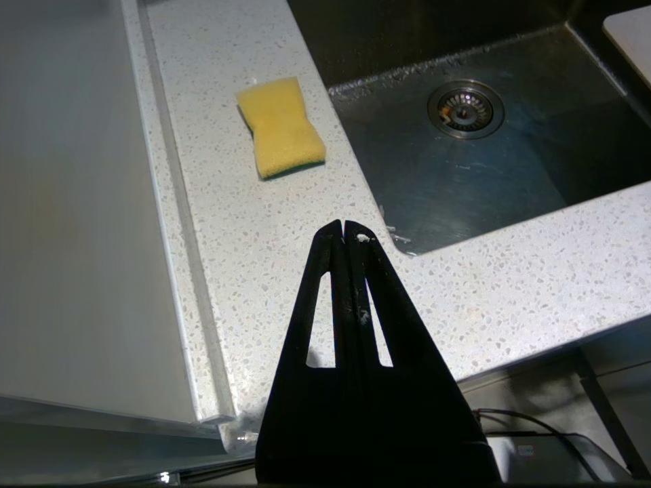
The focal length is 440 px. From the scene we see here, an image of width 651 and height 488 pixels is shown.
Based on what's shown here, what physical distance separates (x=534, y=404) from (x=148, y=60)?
3.643ft

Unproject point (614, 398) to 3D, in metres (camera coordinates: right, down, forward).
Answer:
(0.645, 0.347, 0.997)

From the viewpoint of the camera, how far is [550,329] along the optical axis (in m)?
0.327

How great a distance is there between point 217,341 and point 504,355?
0.217 metres

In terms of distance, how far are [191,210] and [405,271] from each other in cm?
20.2

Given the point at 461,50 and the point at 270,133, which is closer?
the point at 270,133

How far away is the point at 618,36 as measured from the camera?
1.549ft

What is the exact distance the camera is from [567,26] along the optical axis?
2.431ft

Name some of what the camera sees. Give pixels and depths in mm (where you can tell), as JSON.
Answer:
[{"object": "grey panel", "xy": [9, 203]}, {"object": "yellow sponge", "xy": [281, 126], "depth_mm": 410}]

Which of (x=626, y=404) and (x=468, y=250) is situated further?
(x=626, y=404)

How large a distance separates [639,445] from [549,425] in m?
0.173

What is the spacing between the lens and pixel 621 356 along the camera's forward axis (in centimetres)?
92.5

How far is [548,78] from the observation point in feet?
2.352

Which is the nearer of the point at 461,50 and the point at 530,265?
the point at 530,265

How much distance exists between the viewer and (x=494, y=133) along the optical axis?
68.7 centimetres

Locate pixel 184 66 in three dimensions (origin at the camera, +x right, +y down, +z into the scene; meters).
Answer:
(-0.156, -0.197, 0.485)

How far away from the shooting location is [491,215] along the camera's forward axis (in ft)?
2.069

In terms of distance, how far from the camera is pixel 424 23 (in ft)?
2.242
